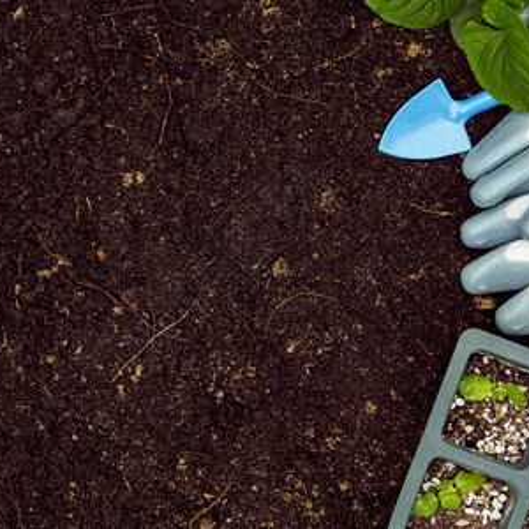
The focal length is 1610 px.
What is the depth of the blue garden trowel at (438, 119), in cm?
71.1
